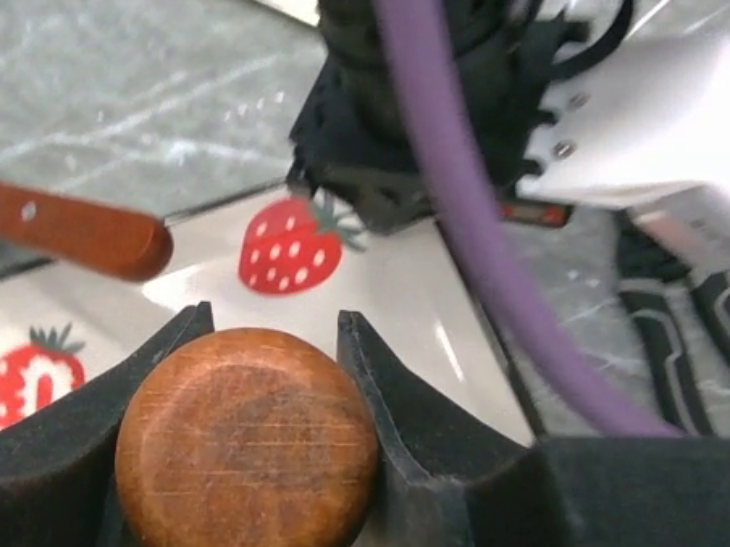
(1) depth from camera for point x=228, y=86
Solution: 0.367 metres.
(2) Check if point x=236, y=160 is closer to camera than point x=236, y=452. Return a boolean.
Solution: false
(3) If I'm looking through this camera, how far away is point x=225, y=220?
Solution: I'd say 0.341 metres.
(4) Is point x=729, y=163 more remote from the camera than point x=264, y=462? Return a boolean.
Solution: true
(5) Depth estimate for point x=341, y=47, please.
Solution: 0.200 metres or so.
